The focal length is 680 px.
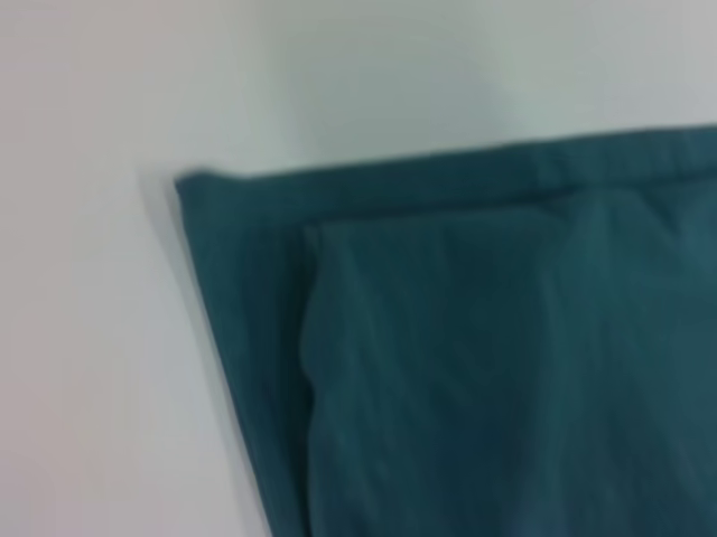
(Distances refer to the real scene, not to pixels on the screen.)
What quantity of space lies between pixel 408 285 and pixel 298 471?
0.08 m

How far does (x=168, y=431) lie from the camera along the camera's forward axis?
0.22 m

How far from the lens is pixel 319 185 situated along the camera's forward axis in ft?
0.89

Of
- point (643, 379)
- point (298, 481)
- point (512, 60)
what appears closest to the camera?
point (298, 481)

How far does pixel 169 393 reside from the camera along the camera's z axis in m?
0.22

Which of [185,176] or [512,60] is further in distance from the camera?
[512,60]

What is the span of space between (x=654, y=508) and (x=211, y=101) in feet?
0.76

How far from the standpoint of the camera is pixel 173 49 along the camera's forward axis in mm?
274

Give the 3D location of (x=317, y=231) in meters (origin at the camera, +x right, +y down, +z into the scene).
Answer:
(-0.012, -0.015, 0.243)

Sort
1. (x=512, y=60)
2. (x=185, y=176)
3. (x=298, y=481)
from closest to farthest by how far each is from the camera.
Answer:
(x=298, y=481) < (x=185, y=176) < (x=512, y=60)

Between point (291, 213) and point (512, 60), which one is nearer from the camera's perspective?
point (291, 213)

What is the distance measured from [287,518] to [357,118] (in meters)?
0.17

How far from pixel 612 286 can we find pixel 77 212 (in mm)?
217

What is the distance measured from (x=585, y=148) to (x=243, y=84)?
0.17 metres

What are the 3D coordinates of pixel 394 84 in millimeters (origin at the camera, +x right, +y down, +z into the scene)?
(20, -86, 309)

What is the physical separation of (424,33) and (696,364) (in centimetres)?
19.6

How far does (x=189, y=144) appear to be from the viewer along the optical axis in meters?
0.26

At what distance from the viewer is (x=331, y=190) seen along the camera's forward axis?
0.27m

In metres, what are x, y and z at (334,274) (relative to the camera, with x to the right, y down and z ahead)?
(-0.006, 0.000, 0.235)

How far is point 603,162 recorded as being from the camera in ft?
1.11

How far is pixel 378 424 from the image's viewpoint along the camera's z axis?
0.739ft

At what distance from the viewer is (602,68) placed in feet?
1.21

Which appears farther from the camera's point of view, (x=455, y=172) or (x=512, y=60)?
(x=512, y=60)
